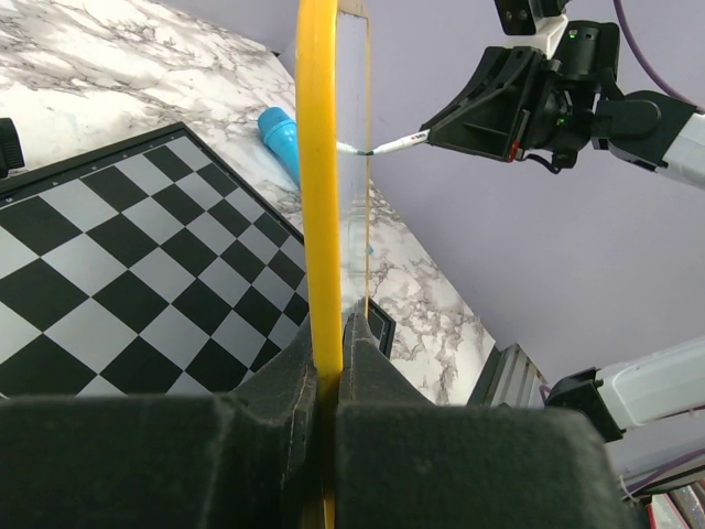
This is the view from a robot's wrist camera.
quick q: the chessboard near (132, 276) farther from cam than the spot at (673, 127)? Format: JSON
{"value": false}

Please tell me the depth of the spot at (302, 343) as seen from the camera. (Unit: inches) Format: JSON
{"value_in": 4.3}

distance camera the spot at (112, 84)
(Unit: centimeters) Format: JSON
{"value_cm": 42.8}

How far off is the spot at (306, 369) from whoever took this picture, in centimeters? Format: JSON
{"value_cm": 9.2}

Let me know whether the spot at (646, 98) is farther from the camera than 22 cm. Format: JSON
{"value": true}

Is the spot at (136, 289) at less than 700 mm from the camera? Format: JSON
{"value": true}

